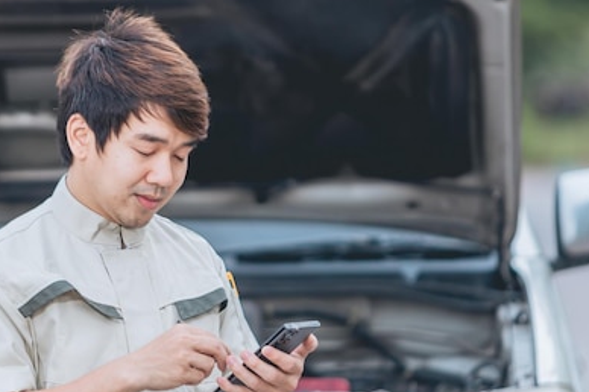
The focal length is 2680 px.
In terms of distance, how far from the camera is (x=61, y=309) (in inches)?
157

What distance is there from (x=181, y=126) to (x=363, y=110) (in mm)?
3839

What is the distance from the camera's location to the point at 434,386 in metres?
7.16

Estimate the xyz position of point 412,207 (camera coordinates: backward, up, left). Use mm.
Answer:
(-7845, -33, -344)

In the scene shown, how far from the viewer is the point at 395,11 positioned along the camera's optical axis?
7.43 meters

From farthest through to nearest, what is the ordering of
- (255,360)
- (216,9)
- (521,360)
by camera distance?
(216,9) > (521,360) > (255,360)

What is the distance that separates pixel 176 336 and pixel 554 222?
3.52m

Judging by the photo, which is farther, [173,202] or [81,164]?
[173,202]

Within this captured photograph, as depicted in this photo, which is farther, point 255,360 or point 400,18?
point 400,18

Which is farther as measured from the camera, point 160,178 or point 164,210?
point 164,210

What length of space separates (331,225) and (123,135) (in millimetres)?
3863

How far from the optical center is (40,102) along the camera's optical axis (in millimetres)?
7809

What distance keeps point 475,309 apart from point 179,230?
9.64 feet

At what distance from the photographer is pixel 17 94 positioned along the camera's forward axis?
25.6ft

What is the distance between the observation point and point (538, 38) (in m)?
63.0

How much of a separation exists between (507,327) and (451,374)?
0.83 ft

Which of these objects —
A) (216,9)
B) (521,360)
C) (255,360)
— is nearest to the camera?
(255,360)

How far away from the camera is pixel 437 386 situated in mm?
7138

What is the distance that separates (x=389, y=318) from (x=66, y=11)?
1257 mm

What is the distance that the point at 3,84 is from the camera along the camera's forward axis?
775 cm

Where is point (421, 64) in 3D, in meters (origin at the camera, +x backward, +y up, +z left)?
(-7.57, 0.37, -0.36)

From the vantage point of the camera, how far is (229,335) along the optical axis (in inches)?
170

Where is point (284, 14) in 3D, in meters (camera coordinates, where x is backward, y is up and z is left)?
(-7.61, 0.51, 0.03)
